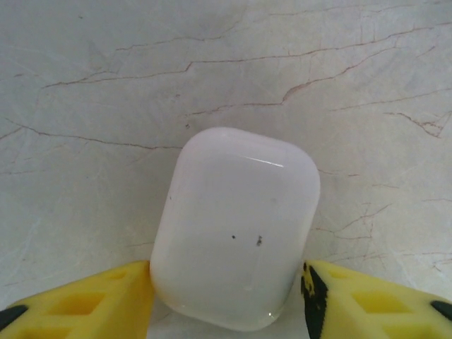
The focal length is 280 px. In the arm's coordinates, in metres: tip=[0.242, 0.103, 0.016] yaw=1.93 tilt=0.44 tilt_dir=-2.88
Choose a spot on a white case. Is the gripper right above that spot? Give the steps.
White case: at (236, 226)
Spot straight below the gripper: (227, 275)
Offset right in the image ≈ 0.003 m
Offset up in the image ≈ 0.019 m
Image right, in the arm's axes = (cos(yaw), sin(yaw)) = (cos(1.93), sin(1.93)) = (-0.352, 0.936)
Image up, in the arm's axes = (-sin(yaw), cos(yaw)) = (-0.936, -0.352)
Move = offset right · image right + offset up · image up = 0.003 · (-0.352, 0.936) + 0.019 · (-0.936, -0.352) = (-0.019, -0.004) m
New position = tip + move = (0.242, 0.103) + (-0.019, -0.004) = (0.223, 0.099) m
Length of the move = √((-0.019)² + (-0.004)²) = 0.019 m
Lined up (within 0.02 m)? 0.019 < 0.02, so yes
